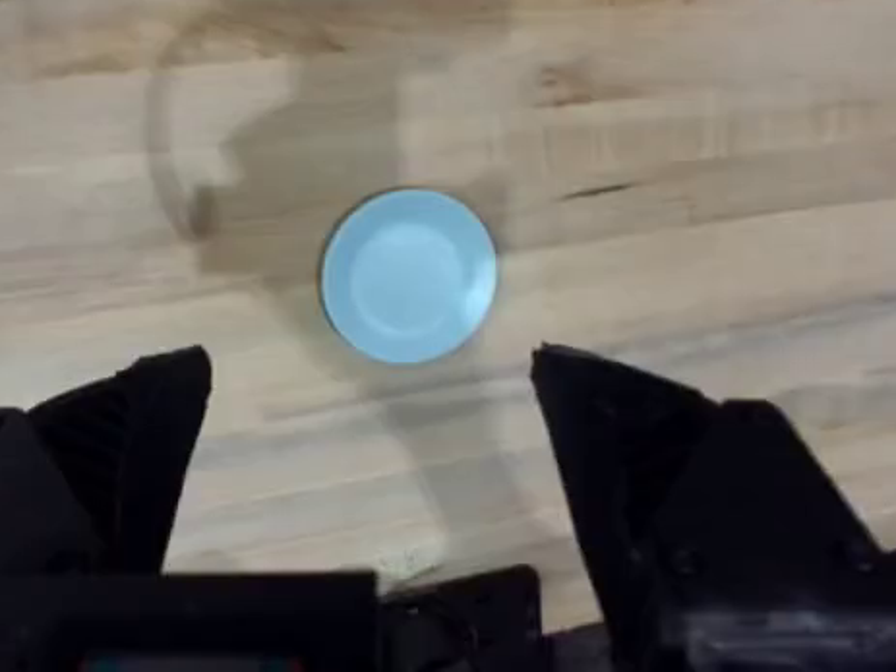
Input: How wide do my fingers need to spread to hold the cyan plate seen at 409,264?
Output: 11.4 centimetres.
